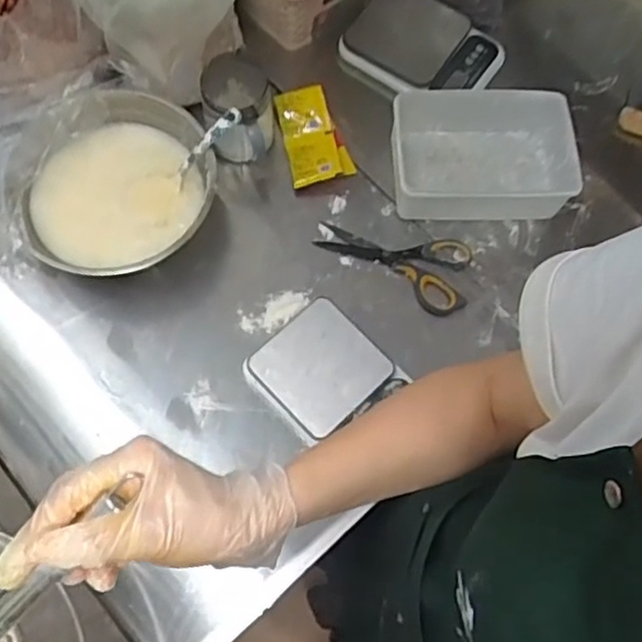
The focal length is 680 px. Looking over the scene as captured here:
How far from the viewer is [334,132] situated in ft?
2.852

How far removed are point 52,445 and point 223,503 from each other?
0.431 m

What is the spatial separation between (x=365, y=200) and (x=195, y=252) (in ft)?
0.737

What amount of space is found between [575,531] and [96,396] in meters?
0.582

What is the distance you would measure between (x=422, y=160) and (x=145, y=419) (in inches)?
18.77

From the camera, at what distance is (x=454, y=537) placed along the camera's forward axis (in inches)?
21.25

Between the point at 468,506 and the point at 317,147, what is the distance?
1.680 feet

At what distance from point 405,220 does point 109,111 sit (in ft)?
1.254

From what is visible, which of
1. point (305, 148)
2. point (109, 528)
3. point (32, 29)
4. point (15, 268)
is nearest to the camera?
point (109, 528)

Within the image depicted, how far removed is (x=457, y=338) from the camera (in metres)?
0.802

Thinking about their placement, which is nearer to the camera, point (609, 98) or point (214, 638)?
point (214, 638)

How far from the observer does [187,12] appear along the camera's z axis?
77.3 cm

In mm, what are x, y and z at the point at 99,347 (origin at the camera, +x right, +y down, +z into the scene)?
(-256, 30, 779)

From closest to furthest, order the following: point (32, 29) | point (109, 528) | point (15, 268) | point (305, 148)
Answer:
1. point (109, 528)
2. point (32, 29)
3. point (15, 268)
4. point (305, 148)

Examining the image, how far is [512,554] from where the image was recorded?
14.23 inches

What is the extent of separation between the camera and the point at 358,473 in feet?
1.429

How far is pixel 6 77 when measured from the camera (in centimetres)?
70.0

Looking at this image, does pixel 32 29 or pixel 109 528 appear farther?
pixel 32 29

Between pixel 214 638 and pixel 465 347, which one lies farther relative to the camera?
pixel 465 347

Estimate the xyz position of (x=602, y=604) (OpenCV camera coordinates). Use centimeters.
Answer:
(12.3, 12.4, 29.5)

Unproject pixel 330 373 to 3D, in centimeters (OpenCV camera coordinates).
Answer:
(1.0, 5.8, 74.8)

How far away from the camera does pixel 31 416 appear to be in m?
0.762

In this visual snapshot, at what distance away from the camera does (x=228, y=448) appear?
767 millimetres
